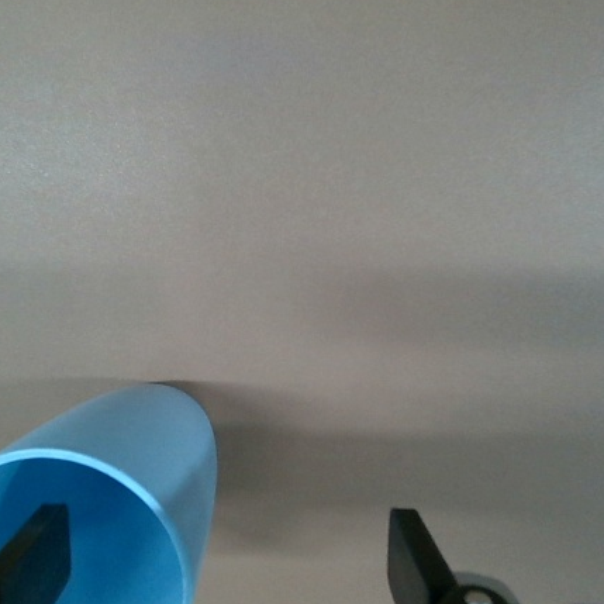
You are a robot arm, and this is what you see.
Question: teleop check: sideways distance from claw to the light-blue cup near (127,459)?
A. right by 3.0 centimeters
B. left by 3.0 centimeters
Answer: B.

